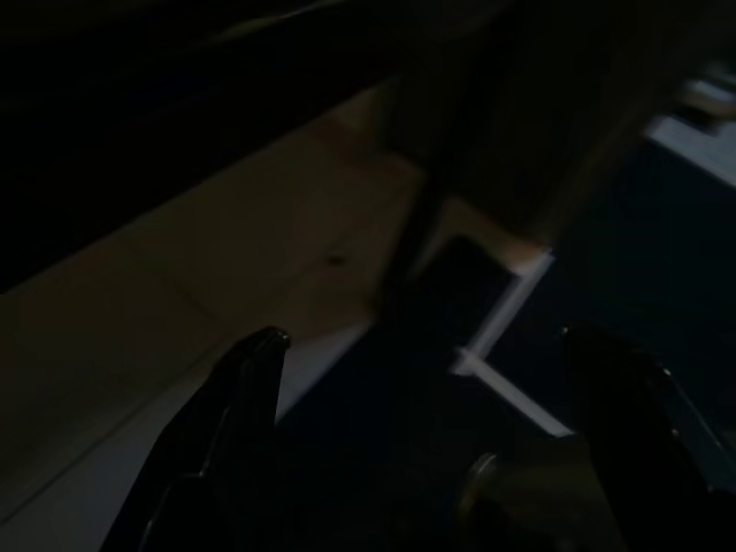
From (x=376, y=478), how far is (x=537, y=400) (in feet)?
1.181

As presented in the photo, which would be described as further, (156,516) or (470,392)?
(470,392)

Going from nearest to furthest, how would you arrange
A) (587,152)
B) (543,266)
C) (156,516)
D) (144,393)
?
1. (156,516)
2. (144,393)
3. (587,152)
4. (543,266)

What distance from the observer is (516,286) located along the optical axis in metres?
1.095

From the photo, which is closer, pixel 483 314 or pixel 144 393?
pixel 144 393

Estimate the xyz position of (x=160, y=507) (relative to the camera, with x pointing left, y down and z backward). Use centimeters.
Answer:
(3.1, 3.3, -6.6)

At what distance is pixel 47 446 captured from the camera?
2.486 ft

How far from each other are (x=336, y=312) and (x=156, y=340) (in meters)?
0.315

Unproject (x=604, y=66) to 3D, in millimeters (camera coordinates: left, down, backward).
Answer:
(-428, -403, -854)

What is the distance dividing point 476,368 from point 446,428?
5.55 inches

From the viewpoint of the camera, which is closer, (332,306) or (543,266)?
(332,306)

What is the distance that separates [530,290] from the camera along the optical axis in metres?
1.102

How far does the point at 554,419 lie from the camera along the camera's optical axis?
899 millimetres

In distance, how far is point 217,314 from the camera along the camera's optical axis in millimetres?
814

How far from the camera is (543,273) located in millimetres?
1148

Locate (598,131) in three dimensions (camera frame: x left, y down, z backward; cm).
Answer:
(-44.6, -29.9, -91.5)

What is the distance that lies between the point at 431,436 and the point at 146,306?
0.559 meters

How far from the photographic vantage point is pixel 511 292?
3.539ft

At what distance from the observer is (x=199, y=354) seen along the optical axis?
0.781m

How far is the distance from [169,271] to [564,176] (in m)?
0.831

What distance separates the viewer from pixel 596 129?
914 millimetres

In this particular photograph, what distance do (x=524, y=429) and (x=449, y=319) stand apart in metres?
0.269

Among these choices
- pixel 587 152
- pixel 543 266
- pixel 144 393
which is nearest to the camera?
pixel 144 393
